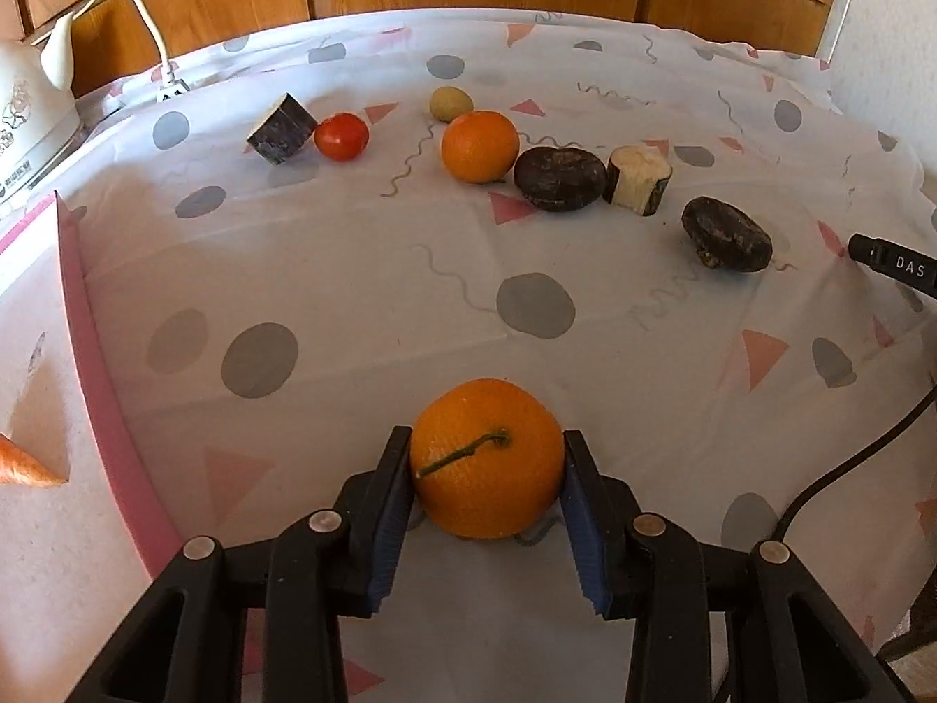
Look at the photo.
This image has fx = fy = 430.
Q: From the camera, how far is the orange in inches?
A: Maybe 3.7 inches.
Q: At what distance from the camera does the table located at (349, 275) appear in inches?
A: I'd estimate 6.4 inches.
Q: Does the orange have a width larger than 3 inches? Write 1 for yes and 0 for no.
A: 0
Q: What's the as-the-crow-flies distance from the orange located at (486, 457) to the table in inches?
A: The distance is about 4.0 inches.
